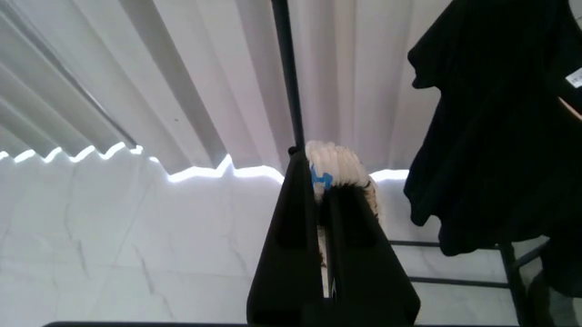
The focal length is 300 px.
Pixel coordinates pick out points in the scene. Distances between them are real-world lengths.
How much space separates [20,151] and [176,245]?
3.694ft

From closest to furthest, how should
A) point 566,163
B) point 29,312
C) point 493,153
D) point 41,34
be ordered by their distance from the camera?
1. point 566,163
2. point 493,153
3. point 41,34
4. point 29,312

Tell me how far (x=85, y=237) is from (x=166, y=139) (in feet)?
2.03

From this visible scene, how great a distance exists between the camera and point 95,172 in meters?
1.57

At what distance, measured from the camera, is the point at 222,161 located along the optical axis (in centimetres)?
148.6

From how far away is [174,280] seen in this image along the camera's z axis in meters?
1.25

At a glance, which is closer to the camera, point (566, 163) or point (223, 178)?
point (566, 163)

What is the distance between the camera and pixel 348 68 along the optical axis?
989mm

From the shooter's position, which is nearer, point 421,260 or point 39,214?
point 421,260

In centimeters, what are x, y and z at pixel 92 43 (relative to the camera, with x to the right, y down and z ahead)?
(-63.3, -38.9, 95.3)

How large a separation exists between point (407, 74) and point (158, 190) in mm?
1229

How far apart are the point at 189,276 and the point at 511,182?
1180 millimetres

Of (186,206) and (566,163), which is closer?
(566,163)

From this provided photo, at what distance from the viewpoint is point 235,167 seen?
146.3cm

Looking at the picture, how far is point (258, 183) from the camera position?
1.42 meters

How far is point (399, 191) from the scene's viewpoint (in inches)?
51.79

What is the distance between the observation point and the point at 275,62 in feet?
3.32

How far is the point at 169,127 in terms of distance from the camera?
4.140 ft

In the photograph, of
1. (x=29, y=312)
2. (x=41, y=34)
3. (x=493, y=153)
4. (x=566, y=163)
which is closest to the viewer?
(x=566, y=163)

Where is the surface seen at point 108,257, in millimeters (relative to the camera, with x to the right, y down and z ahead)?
(-810, 429, 1330)

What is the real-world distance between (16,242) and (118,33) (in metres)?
1.22

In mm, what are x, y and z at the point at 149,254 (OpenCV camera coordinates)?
(-618, 411, 1317)

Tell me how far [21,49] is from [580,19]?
1608 millimetres
